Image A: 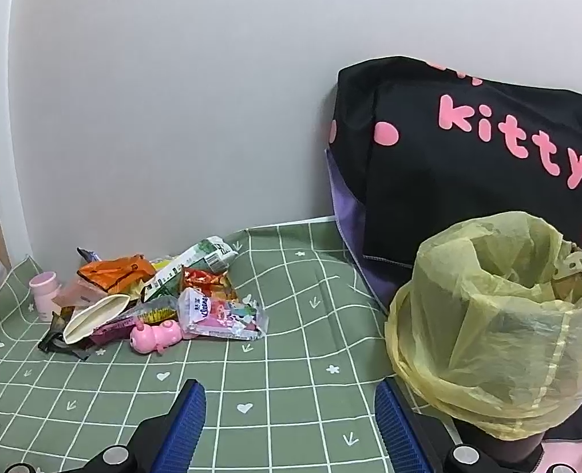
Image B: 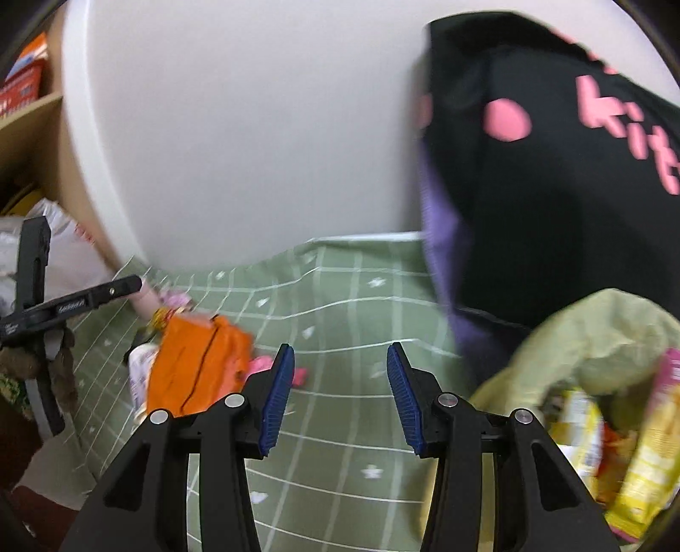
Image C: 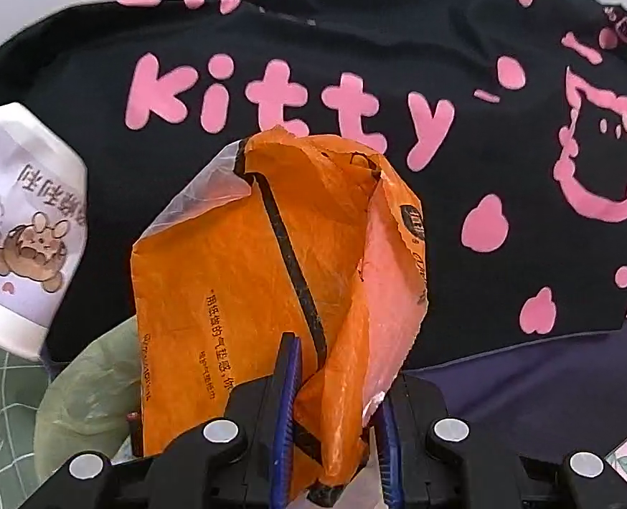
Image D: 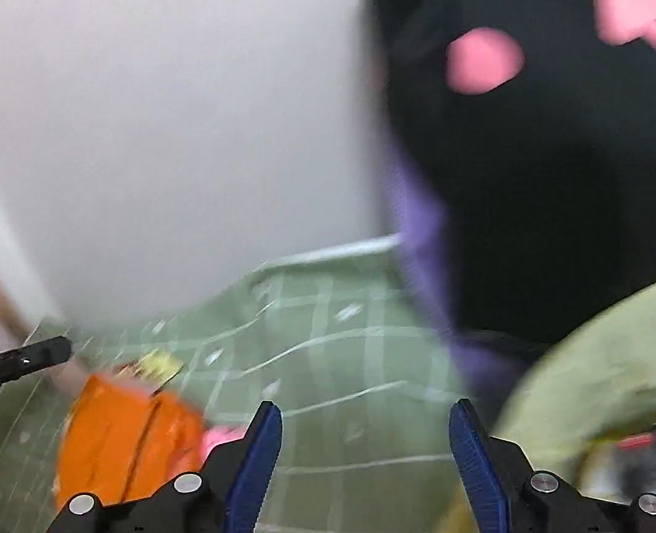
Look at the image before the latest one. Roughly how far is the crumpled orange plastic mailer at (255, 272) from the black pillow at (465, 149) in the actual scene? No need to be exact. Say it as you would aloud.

twelve inches

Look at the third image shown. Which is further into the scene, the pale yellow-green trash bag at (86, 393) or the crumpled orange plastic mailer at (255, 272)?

the pale yellow-green trash bag

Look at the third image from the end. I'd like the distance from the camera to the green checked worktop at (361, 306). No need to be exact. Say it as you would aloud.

eleven inches

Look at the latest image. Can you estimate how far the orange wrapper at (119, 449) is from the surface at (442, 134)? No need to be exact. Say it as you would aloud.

thirteen inches

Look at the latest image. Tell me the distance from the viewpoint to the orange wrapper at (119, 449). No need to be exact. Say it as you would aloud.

ten inches

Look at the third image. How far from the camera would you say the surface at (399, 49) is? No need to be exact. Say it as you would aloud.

fifteen inches

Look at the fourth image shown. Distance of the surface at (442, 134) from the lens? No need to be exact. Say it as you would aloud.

eight inches

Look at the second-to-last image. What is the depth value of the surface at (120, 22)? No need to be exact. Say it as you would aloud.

twelve inches

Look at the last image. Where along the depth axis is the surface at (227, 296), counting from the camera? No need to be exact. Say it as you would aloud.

fifteen inches

